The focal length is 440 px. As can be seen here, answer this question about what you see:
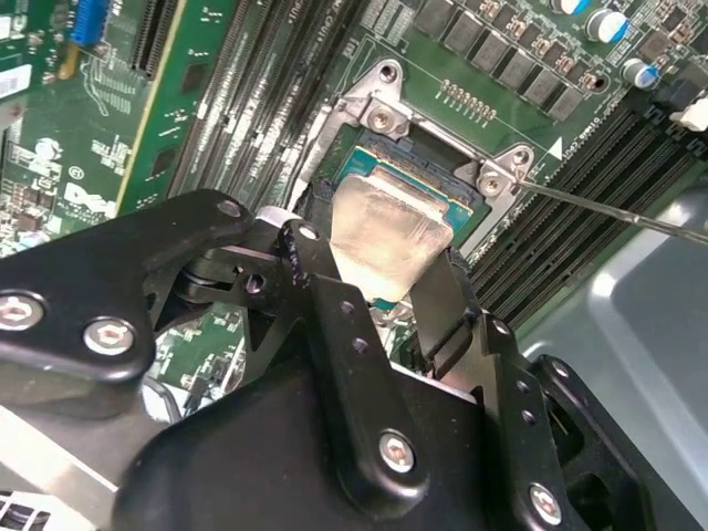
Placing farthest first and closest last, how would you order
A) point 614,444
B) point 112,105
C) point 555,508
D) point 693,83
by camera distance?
point 112,105 → point 693,83 → point 614,444 → point 555,508

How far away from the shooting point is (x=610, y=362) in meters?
0.164

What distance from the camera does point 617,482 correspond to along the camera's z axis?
3.43 inches

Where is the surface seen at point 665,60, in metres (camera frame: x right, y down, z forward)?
(0.098, -0.064, 0.136)

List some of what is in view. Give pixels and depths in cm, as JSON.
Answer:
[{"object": "cpu", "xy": [387, 235], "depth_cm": 14.5}, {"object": "thin locking lever", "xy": [620, 215], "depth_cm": 11.6}]

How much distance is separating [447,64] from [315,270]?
8.5cm

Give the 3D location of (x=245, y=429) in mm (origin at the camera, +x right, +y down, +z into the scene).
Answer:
(-15, 23, 61)

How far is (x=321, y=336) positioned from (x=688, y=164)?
15.5cm

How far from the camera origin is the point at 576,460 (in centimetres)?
9.5

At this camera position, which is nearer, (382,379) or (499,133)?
(382,379)

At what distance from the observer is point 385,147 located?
0.497ft

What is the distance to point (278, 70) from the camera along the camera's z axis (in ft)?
0.458

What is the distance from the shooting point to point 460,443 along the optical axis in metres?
0.079

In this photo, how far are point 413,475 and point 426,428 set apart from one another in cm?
1.9

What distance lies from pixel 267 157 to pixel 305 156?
1.4 cm

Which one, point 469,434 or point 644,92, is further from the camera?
point 644,92

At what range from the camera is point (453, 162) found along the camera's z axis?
0.157 meters

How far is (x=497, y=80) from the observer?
0.139 metres
